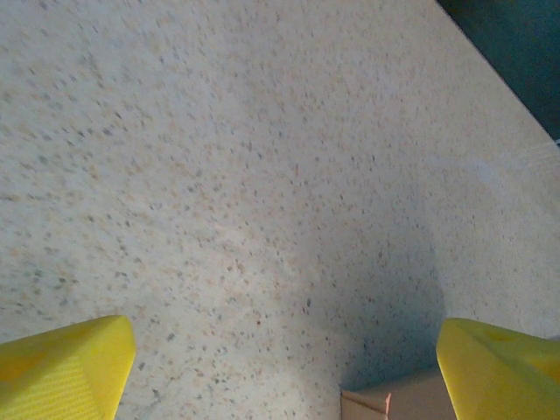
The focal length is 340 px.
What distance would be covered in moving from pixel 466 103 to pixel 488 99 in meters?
0.070

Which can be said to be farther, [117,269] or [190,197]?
[190,197]

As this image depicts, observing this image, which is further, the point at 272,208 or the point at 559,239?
the point at 559,239

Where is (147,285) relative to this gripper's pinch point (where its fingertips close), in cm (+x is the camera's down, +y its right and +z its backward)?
(0.6, -7.1, -8.5)

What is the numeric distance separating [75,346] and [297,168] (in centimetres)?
19.5

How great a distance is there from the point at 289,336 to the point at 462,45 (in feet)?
1.463

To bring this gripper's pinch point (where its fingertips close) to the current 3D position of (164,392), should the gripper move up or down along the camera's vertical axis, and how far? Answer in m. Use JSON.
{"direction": "down", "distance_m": 0.060}

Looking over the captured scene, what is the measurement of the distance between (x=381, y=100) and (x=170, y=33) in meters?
0.199

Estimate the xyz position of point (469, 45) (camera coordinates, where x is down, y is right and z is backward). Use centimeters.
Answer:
(-22.4, 25.9, -46.1)

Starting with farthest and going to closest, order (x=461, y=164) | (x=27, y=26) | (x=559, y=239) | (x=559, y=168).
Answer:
1. (x=559, y=168)
2. (x=559, y=239)
3. (x=461, y=164)
4. (x=27, y=26)

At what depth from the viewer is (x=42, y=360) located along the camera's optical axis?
69mm

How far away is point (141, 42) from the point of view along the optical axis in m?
0.198

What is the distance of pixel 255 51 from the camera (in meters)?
0.246

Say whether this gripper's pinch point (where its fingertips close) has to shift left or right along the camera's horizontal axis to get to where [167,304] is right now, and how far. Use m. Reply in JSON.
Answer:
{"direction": "left", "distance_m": 0.061}

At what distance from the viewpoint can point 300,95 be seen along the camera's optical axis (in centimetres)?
26.4

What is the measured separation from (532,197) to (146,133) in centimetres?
54.2

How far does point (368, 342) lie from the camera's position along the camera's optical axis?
0.854ft

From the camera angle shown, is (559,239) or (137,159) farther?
(559,239)

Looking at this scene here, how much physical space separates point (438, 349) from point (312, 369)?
152mm

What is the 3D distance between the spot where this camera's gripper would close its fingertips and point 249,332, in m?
0.122

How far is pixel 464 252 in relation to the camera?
1.186ft

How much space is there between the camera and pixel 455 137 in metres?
0.393

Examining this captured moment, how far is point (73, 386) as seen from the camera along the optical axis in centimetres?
6.9

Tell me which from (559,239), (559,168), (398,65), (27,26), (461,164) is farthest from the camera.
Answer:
(559,168)

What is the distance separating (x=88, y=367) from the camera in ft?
0.242

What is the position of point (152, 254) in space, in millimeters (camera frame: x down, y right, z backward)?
(24, -68, -182)

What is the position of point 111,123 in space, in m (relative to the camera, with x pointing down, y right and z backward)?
(-0.046, -0.090, -0.181)
